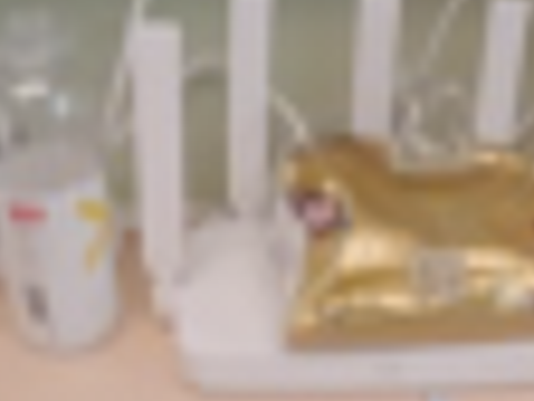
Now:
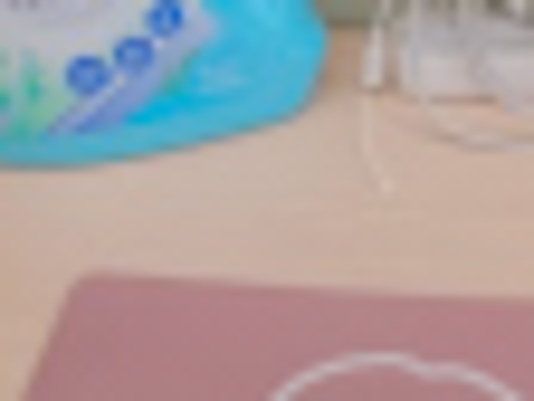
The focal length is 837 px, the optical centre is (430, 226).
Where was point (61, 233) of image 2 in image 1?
out of view
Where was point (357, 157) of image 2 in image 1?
out of view
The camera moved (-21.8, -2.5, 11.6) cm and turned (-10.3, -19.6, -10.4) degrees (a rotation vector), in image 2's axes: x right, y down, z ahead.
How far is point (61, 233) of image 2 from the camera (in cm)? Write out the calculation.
Match in image 1: out of view, so can't triangulate
Estimated depth ≈ 33.9 cm
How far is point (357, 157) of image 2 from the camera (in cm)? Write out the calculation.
Match in image 1: out of view, so can't triangulate
Estimated depth ≈ 38.8 cm
